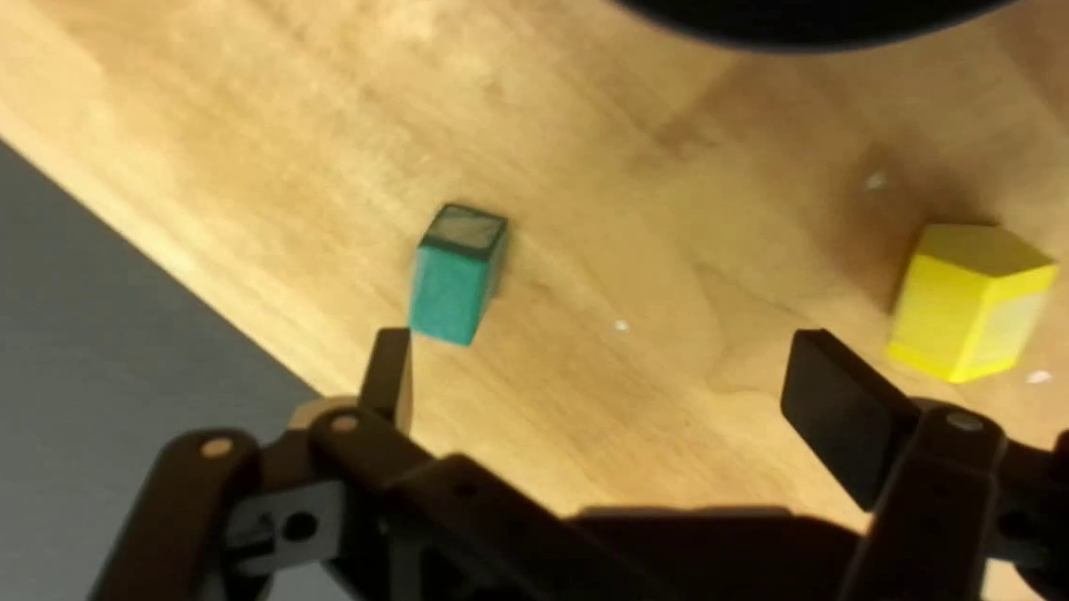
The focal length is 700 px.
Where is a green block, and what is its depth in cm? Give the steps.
Location: (462, 246)
Endpoints: (440, 337), (472, 208)
Span in pixels = √((472 - 440)² + (337 - 208)²) = 133 px
Actual span ≈ 5.4 cm
Distance from the camera = focal length × actual span / span in pixels = 700 × 5.4 / 133 = 28.4 cm
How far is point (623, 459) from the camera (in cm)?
33.8
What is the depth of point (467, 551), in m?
0.08
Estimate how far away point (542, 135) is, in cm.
26.2
